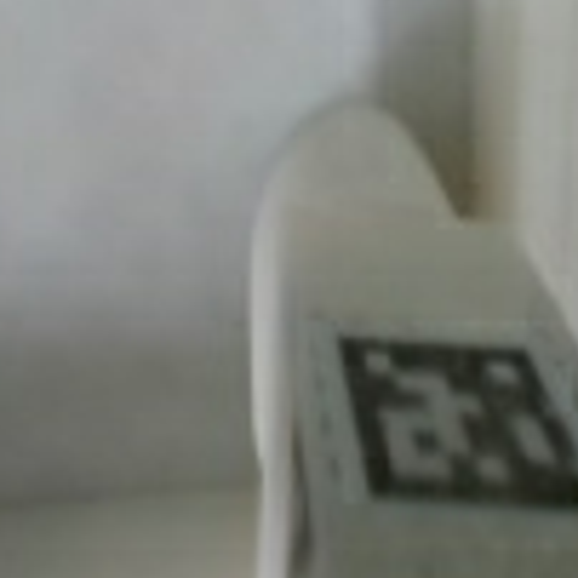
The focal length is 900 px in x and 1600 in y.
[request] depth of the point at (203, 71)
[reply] The distance from the camera to the point at (203, 71) is 13.5cm.
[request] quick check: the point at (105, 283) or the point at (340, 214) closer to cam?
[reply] Between the point at (105, 283) and the point at (340, 214), the one that comes first in depth is the point at (340, 214).
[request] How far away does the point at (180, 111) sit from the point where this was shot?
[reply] The point at (180, 111) is at a depth of 13.6cm.
